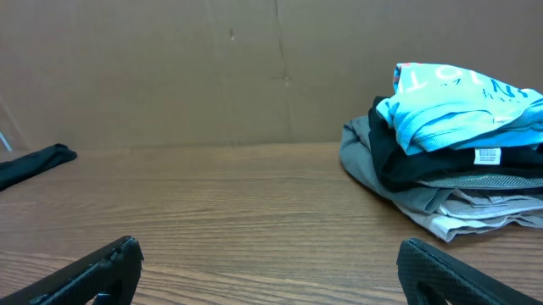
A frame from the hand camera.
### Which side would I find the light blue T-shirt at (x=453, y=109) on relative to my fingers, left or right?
From the hand's current position, the light blue T-shirt at (x=453, y=109) is to the right.

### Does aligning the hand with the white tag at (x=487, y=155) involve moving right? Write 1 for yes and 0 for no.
1

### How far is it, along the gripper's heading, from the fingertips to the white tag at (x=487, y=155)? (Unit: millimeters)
Along the tool axis, the white tag at (x=487, y=155) sits beyond the tool tip by 200 mm.

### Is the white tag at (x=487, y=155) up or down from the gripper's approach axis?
In the tool frame, the vertical direction toward the white tag at (x=487, y=155) is down.

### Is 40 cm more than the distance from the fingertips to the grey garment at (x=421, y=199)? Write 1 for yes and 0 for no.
1

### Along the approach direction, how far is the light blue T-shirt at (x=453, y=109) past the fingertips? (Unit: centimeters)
The along-axis distance from the fingertips to the light blue T-shirt at (x=453, y=109) works out to 24.2 cm.

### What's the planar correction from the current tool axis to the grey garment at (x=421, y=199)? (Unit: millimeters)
The in-plane displacement from the gripper axis to the grey garment at (x=421, y=199) amounts to 181 mm to the right and 118 mm down.

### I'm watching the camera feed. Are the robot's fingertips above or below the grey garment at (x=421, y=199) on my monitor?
The robot's fingertips appear below the grey garment at (x=421, y=199) in the picture.

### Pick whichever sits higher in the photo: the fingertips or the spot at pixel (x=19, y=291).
The fingertips are higher in the photo.

